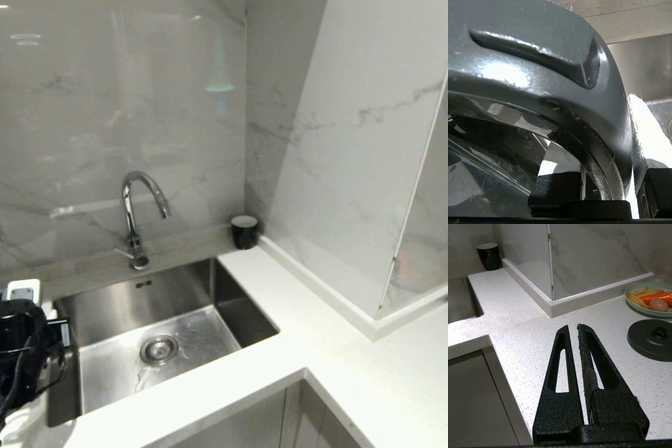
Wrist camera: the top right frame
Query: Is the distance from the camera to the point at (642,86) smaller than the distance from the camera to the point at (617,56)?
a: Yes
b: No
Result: b
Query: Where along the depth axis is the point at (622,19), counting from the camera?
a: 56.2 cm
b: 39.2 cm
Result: b
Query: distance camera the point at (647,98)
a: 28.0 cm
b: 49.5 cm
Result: b
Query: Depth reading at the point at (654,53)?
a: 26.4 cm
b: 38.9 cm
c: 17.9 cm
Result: b
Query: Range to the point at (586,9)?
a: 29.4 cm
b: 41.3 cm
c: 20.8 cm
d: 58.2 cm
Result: b
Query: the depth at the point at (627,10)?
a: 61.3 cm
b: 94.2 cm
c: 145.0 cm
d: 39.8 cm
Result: d
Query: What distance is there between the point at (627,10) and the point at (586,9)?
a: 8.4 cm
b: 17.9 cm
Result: a
